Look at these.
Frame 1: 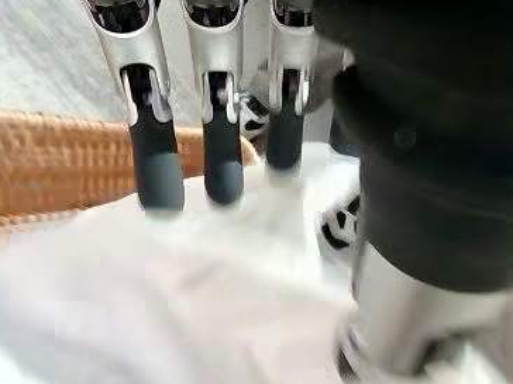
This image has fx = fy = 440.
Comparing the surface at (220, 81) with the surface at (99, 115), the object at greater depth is the surface at (99, 115).
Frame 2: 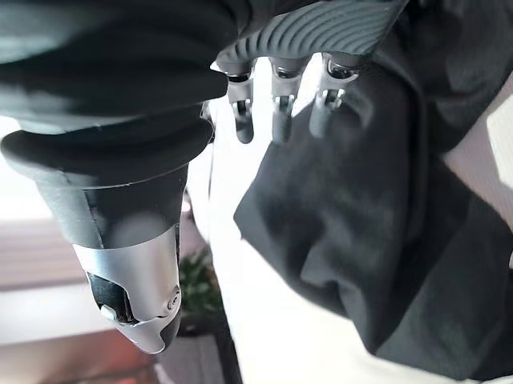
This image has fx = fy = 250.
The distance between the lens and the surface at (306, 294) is 231 mm.
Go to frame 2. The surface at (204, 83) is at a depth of 60 mm.
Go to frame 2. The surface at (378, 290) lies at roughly 193 mm from the camera.
